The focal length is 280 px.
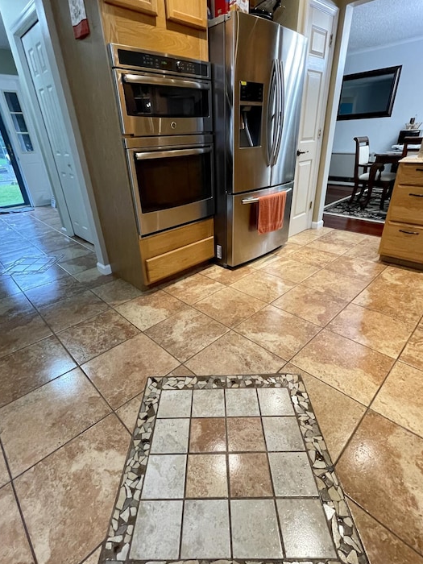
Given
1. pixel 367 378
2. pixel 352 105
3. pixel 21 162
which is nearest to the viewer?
pixel 367 378

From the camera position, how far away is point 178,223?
2.19 metres

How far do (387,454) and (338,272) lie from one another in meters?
1.65

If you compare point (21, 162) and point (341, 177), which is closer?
point (21, 162)

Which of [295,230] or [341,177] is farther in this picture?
[341,177]

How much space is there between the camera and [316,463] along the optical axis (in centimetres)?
108

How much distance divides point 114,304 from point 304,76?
8.44 feet

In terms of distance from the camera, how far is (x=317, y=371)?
1.49m

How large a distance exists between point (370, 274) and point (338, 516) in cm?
199

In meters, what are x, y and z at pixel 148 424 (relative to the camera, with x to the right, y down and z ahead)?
(-0.28, 0.63, 1.25)

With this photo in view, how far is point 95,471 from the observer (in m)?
1.08

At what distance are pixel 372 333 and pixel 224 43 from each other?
2.18 m

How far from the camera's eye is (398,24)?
14.5 feet

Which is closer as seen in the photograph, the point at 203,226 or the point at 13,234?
the point at 203,226

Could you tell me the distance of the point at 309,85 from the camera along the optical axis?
278 centimetres

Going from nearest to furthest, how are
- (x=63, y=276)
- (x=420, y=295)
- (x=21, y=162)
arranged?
(x=420, y=295) < (x=63, y=276) < (x=21, y=162)

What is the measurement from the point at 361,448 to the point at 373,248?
2.39 m

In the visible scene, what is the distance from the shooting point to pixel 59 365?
159 cm

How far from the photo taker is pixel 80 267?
8.98ft

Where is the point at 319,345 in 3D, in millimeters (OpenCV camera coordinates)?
(635, 372, 1672)

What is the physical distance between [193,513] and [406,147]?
16.4 feet

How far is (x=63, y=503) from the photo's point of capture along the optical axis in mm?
984

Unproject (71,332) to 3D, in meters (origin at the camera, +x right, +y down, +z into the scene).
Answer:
(-0.92, 0.33, 1.85)
